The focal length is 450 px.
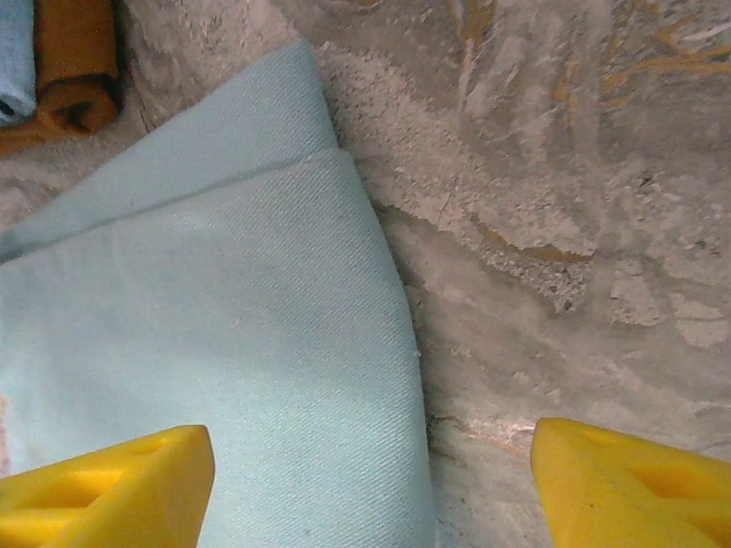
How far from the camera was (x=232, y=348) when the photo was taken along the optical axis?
0.625 feet

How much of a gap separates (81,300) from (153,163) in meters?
0.105

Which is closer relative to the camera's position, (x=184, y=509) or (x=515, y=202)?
(x=184, y=509)

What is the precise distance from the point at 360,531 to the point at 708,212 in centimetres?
15.6

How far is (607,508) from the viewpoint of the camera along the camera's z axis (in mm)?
66

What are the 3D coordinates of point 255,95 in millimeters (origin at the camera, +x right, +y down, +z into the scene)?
(-40, -64, 159)

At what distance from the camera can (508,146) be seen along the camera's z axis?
0.142 m

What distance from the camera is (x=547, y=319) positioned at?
14.5cm

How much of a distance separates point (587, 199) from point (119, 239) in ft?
0.650

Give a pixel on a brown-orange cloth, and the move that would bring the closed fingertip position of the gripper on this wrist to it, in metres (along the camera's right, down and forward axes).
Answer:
(74, 57), offset (-0.142, -0.140, 0.120)

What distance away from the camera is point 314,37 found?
17.4cm

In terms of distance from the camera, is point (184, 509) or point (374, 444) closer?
point (184, 509)

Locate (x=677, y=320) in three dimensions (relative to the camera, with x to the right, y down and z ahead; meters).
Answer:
(0.088, 0.013, 0.126)

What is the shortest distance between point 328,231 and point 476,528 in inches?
5.06

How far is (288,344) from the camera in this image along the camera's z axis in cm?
17.5

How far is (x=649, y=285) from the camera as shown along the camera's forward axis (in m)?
0.128

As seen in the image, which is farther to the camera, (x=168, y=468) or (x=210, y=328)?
(x=210, y=328)

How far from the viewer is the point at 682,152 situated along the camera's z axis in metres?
0.119
